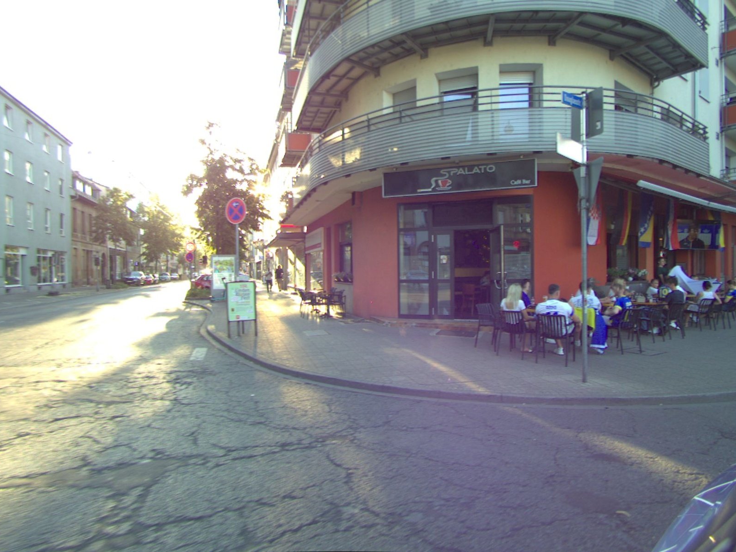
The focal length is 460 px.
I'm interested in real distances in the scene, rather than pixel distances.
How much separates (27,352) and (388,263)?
837 centimetres

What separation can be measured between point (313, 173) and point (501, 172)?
545 centimetres

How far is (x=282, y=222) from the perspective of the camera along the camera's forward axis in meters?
24.0

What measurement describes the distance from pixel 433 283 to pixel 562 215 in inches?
137

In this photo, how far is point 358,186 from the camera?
43.4 ft

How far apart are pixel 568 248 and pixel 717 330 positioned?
12.9 ft

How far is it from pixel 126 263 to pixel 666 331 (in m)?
68.3

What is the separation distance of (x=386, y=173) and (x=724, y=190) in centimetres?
1273

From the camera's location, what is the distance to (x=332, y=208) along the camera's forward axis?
17.5 meters

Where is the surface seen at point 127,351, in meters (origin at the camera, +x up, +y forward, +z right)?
(-1.42, 8.69, -4.71)

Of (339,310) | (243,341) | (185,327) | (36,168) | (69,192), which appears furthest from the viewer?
(69,192)

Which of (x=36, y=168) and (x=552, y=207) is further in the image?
(x=36, y=168)

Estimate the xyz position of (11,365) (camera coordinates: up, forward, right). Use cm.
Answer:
(-141, 711, -580)

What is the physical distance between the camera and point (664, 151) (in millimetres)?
10623

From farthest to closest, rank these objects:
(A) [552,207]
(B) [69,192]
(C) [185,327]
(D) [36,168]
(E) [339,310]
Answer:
(B) [69,192]
(D) [36,168]
(E) [339,310]
(C) [185,327]
(A) [552,207]

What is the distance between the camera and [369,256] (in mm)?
13140

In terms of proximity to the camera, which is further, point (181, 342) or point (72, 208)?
point (72, 208)

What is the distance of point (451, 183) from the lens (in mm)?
10509

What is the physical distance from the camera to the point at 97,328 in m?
12.0

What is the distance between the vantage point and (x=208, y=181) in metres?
27.0

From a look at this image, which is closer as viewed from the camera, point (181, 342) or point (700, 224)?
point (181, 342)

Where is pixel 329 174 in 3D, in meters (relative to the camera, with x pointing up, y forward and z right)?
(2.60, 12.05, -1.04)

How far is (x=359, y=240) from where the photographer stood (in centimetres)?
1379
